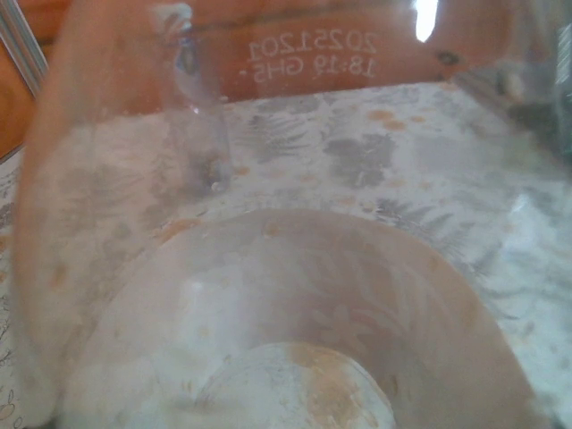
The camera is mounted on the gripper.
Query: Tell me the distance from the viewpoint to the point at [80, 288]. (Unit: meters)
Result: About 0.285 m from the camera.
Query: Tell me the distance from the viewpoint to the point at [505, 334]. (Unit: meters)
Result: About 0.215 m from the camera.
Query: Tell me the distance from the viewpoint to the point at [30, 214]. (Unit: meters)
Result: About 0.383 m from the camera.
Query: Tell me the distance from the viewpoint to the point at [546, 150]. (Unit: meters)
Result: About 0.381 m from the camera.
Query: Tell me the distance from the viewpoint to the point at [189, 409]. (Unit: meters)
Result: About 0.200 m from the camera.
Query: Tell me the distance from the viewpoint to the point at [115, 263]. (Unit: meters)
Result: About 0.306 m from the camera.
